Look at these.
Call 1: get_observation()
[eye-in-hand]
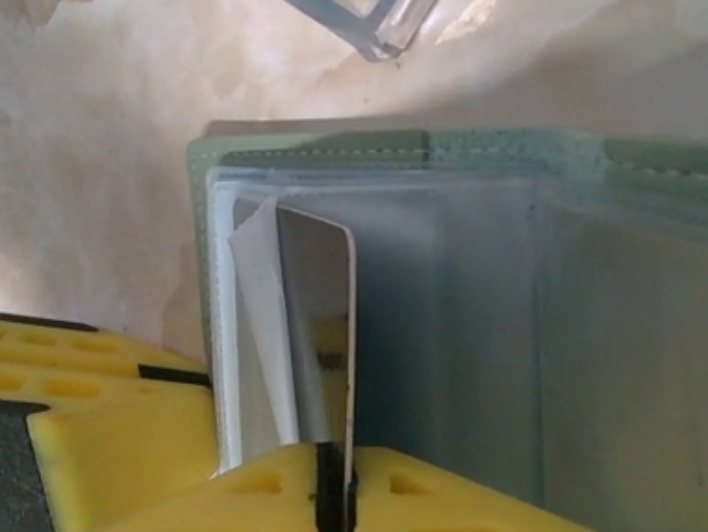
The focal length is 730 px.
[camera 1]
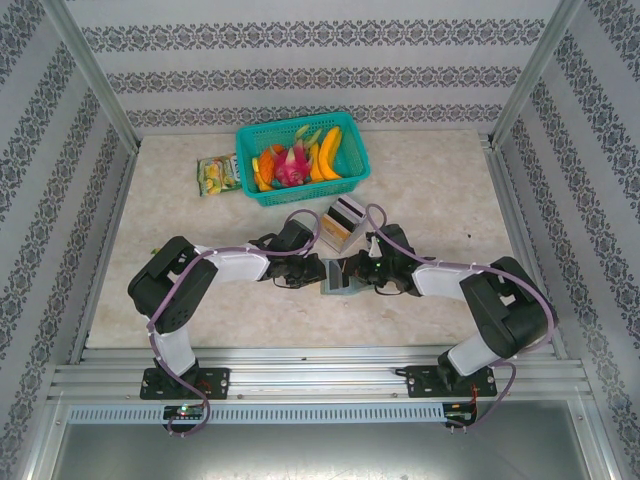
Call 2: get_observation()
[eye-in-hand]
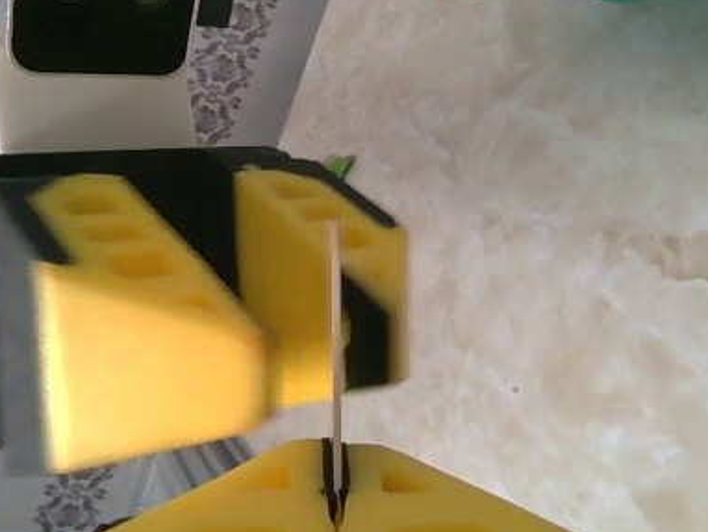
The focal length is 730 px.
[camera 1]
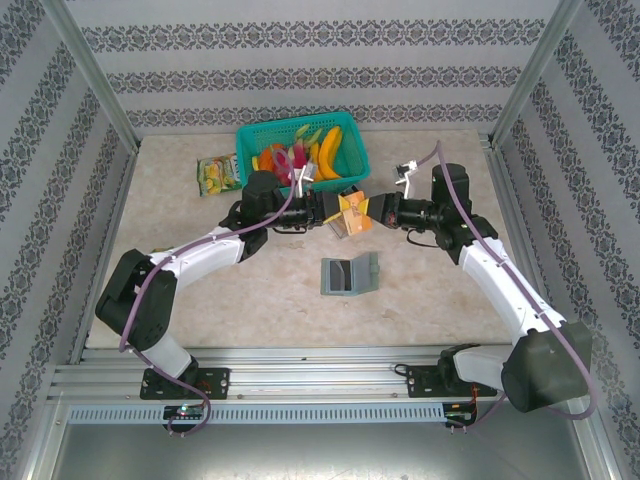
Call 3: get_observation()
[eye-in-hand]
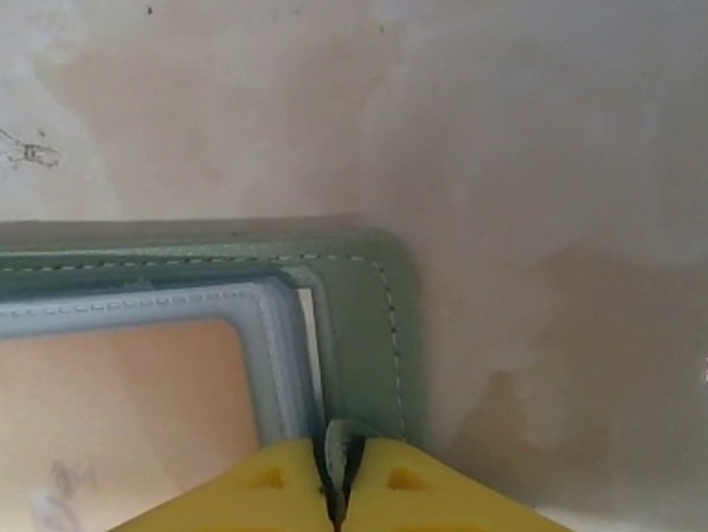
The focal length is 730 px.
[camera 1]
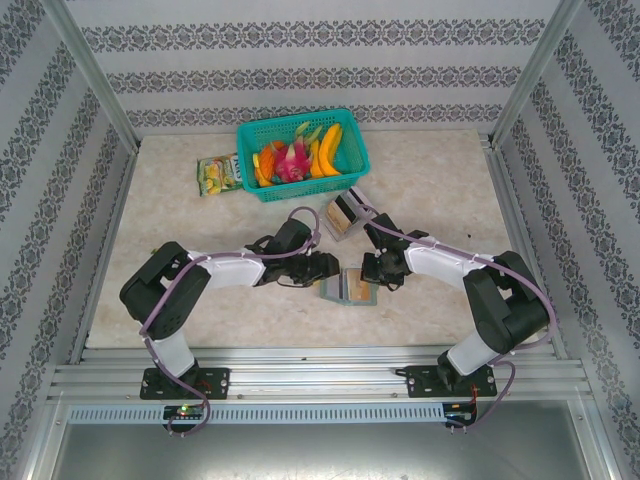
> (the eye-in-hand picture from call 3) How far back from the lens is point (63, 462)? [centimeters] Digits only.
10.9
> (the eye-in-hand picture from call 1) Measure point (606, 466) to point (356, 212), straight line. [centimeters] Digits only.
4.6
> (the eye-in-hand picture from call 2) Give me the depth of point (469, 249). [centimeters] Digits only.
48.2
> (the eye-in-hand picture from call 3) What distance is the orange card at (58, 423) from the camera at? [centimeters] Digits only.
10.7
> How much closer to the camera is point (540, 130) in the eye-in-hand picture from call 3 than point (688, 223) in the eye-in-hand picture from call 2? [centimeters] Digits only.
27.2
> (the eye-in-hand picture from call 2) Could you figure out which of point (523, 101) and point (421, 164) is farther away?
point (421, 164)
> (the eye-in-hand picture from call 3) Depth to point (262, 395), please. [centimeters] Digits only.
9.9
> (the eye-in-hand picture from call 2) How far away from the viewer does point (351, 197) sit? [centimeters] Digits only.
16.3
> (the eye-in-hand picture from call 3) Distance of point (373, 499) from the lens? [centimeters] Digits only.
7.7
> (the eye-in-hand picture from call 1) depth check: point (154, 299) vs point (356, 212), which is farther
point (154, 299)
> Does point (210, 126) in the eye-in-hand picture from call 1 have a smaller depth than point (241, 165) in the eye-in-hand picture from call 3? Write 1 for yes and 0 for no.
0
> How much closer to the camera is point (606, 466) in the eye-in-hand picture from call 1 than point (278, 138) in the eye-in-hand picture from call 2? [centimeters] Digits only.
74.4
